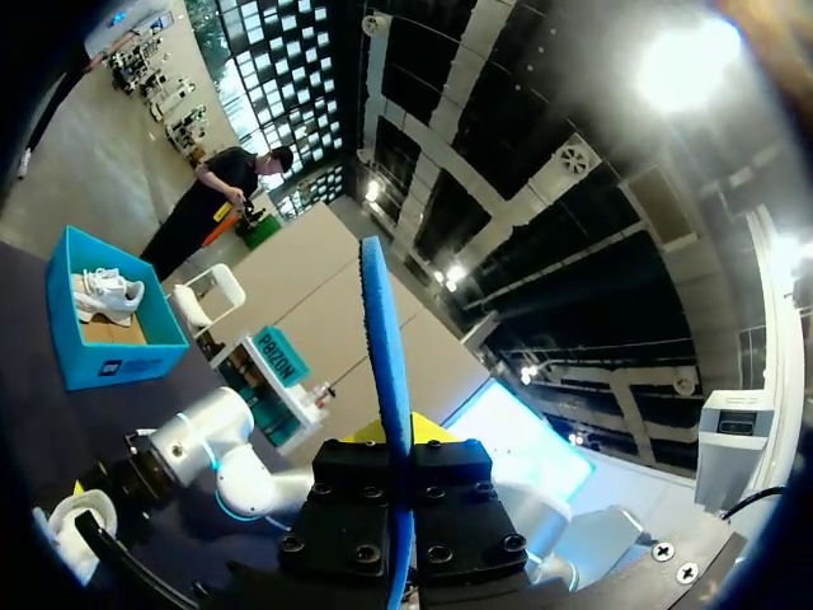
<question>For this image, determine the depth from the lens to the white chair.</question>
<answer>Around 59.4 inches</answer>
